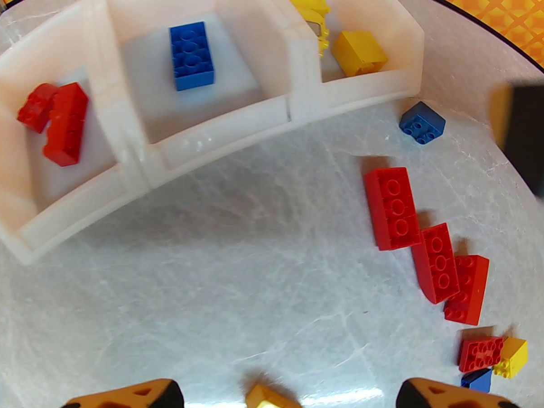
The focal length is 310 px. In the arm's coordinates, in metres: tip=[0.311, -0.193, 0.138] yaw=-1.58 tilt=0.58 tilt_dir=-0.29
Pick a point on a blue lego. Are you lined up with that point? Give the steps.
Blue lego: at (190, 49)
Spot straight below the gripper: (235, 318)
Gap right in the picture ≈ -0.048 m
Gap up in the picture ≈ 0.214 m
Picture right, in the arm's axes = (cos(yaw), sin(yaw)) = (cos(-1.58), sin(-1.58)) = (-0.009, -1.000)
Picture up, in the arm's axes = (-sin(yaw), cos(yaw)) = (1.000, -0.009)
Move = gap right × picture right + gap up × picture up = -0.048 × (-0.009, -1.000) + 0.214 × (1.000, -0.009) = (0.214, 0.046) m
New position = tip + move = (0.311, -0.193) + (0.214, 0.046) = (0.525, -0.147) m
Length of the move = √(0.214² + 0.046²) = 0.219 m
Lined up (within 0.02 m)? 0.219 ≥ 0.02, so no
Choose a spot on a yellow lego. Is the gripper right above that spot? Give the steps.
Yellow lego: at (357, 52)
Spot straight below the gripper: (235, 318)
Gap right in the picture ≈ 0.095 m
Gap up in the picture ≈ 0.224 m
Picture right, in the arm's axes = (cos(yaw), sin(yaw)) = (cos(-1.58), sin(-1.58)) = (-0.009, -1.000)
Picture up, in the arm's axes = (-sin(yaw), cos(yaw)) = (1.000, -0.009)
Move = gap right × picture right + gap up × picture up = 0.095 × (-0.009, -1.000) + 0.224 × (1.000, -0.009) = (0.223, -0.097) m
New position = tip + move = (0.311, -0.193) + (0.223, -0.097) = (0.534, -0.290) m
Length of the move = √(0.223² + (-0.097)²) = 0.243 m
Lined up (within 0.02 m)? 0.243 ≥ 0.02, so no
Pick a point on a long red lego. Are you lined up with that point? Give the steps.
Long red lego: at (389, 193)
Spot straight below the gripper: (235, 318)
Gap right in the picture ≈ 0.115 m
Gap up in the picture ≈ 0.094 m
Picture right, in the arm's axes = (cos(yaw), sin(yaw)) = (cos(-1.58), sin(-1.58)) = (-0.009, -1.000)
Picture up, in the arm's axes = (-sin(yaw), cos(yaw)) = (1.000, -0.009)
Move = gap right × picture right + gap up × picture up = 0.115 × (-0.009, -1.000) + 0.094 × (1.000, -0.009) = (0.093, -0.116) m
New position = tip + move = (0.311, -0.193) + (0.093, -0.116) = (0.404, -0.309) m
Length of the move = √(0.093² + (-0.116)²) = 0.149 m
Lined up (within 0.02 m)? 0.149 ≥ 0.02, so no
